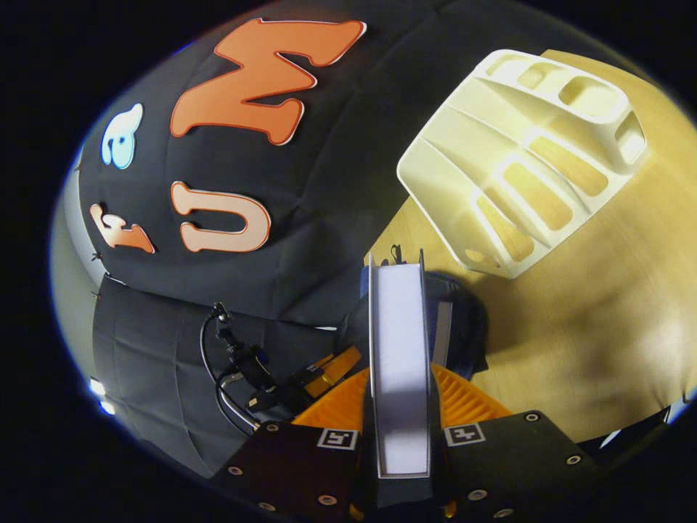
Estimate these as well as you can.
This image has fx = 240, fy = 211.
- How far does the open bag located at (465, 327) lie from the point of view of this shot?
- 13.4in from the camera.
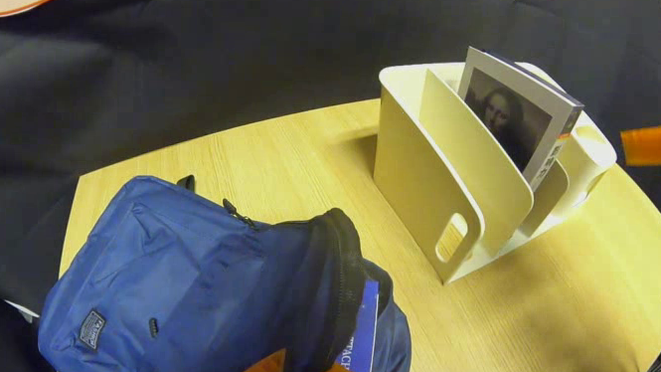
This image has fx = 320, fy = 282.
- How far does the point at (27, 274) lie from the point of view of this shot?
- 17.7in from the camera.
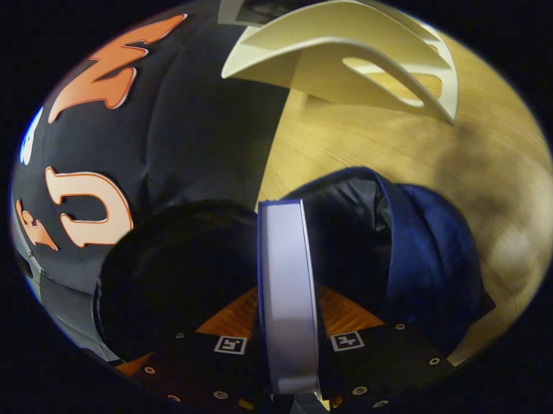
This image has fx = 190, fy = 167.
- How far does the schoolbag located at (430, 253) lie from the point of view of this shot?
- 3.8in from the camera.
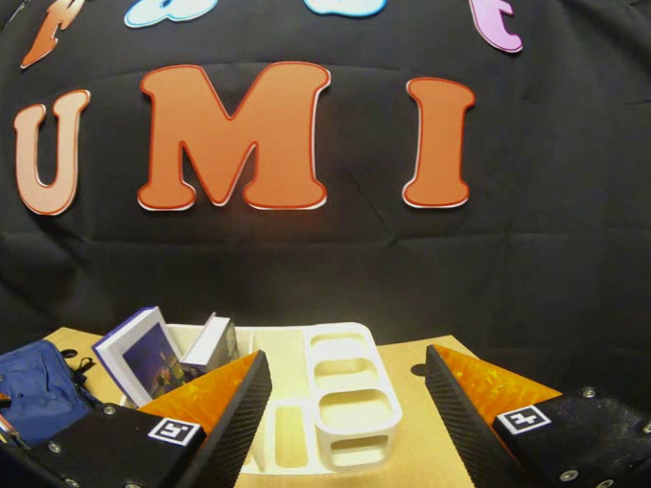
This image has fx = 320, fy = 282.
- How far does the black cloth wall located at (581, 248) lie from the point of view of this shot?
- 24.9in from the camera.
